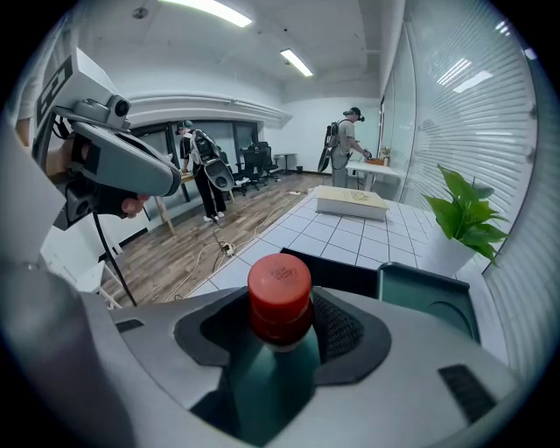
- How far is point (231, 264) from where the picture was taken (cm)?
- 23.4 cm
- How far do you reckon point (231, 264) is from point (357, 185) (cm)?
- 268.7 cm
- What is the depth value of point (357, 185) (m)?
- 2.277 m
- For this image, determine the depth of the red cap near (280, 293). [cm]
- 6.5 cm
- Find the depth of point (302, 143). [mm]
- 4053 mm
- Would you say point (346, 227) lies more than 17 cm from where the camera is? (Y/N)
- Y
